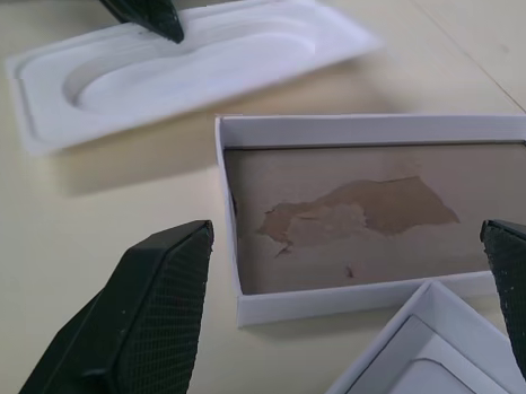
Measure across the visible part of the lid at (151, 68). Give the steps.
Real size ≈ 19.4 cm
Opposite edges: (15, 108), (341, 14)
Size in the image = √((341 − 15)² + (108 − 14)²) = 339 px
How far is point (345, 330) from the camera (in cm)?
16.9
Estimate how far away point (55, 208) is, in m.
0.192
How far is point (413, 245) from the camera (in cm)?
20.1
